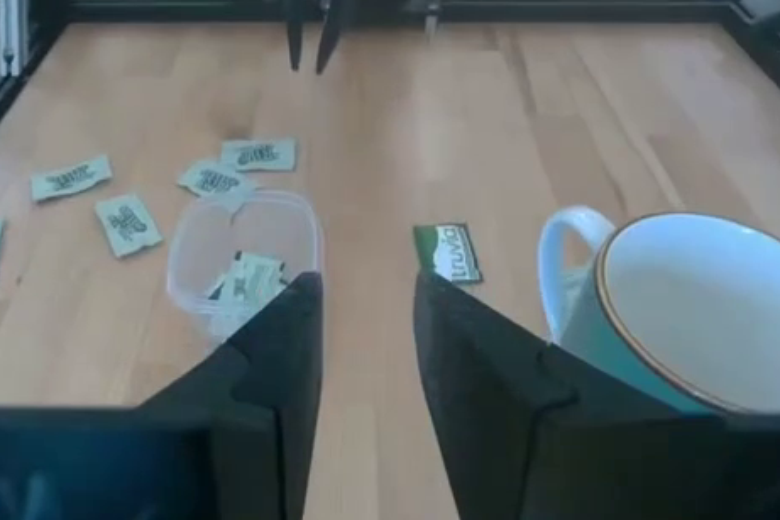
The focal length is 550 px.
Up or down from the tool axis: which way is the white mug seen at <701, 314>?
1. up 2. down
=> 2
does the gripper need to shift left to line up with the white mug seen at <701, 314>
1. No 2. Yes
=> 1
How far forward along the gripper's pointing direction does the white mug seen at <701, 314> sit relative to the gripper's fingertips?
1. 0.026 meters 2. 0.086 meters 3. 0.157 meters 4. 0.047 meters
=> 2
